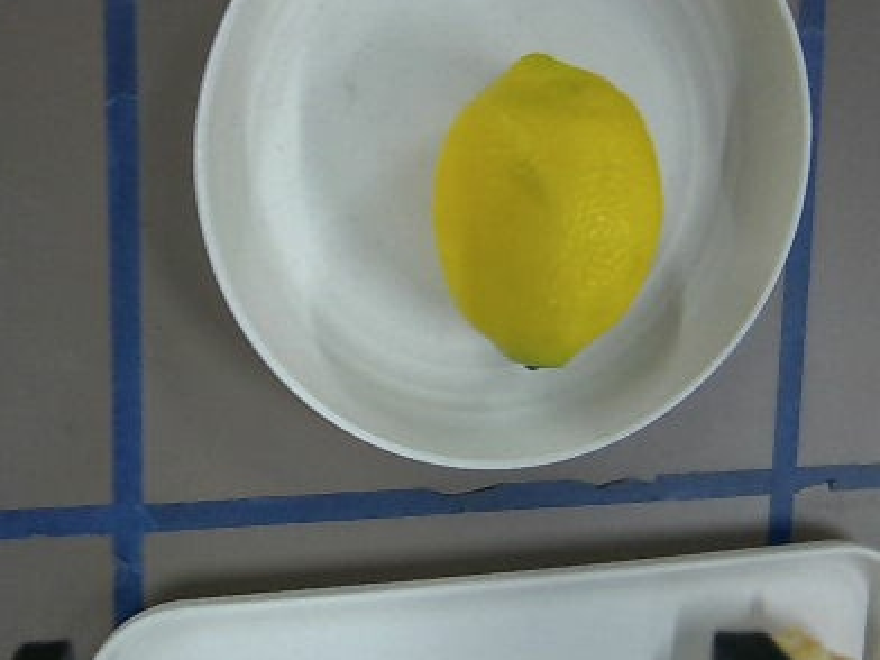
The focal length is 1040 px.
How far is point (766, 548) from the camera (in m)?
0.384
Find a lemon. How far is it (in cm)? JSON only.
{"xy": [546, 173], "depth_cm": 28.2}
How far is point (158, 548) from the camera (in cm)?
34.7
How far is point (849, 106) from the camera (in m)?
0.365
